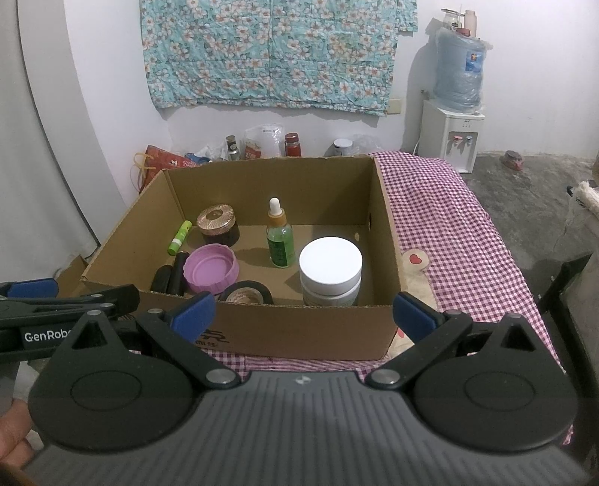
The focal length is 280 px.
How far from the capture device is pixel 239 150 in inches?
56.53

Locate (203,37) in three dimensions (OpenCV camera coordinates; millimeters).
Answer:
(-488, -933, 1041)

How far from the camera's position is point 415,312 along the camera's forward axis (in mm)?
98

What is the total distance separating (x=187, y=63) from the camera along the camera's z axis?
1122 mm

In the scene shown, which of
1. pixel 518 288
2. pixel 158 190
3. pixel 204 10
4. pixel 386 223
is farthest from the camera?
pixel 204 10

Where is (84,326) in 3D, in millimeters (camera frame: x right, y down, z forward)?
(-68, 29, 62)

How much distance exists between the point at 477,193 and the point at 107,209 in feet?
5.79

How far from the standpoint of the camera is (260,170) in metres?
0.36

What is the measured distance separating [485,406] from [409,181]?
1.551ft

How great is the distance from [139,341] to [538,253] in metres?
1.39

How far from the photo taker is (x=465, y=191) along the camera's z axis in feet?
1.43

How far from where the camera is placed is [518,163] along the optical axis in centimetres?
135.7

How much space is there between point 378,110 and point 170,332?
4.909 ft

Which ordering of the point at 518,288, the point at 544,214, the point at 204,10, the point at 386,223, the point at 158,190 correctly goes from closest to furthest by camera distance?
the point at 386,223 < the point at 518,288 < the point at 158,190 < the point at 204,10 < the point at 544,214

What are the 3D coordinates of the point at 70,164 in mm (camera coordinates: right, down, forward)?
(-948, -270, 810)

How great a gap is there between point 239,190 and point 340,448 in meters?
0.37

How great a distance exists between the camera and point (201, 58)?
3.656 ft

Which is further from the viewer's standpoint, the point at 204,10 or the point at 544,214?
the point at 544,214

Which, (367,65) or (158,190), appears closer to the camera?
(158,190)

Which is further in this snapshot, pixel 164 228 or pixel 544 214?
pixel 544 214

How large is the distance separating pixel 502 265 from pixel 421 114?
132.5 centimetres

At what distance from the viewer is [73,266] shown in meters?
0.88

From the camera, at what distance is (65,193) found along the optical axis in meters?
0.88
